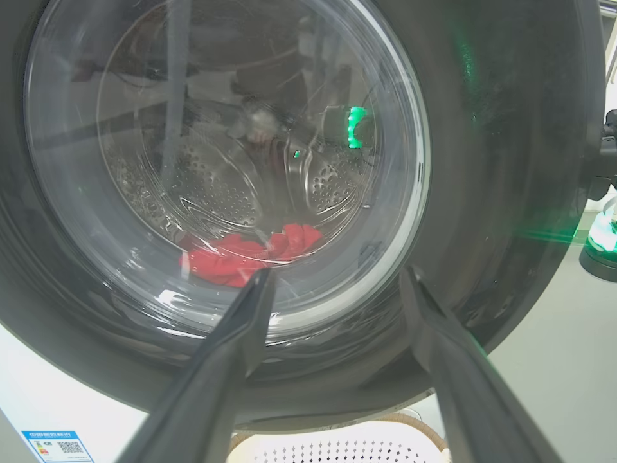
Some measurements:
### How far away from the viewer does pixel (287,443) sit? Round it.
16 inches

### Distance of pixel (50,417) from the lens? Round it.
15 inches

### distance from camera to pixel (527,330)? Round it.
28 inches

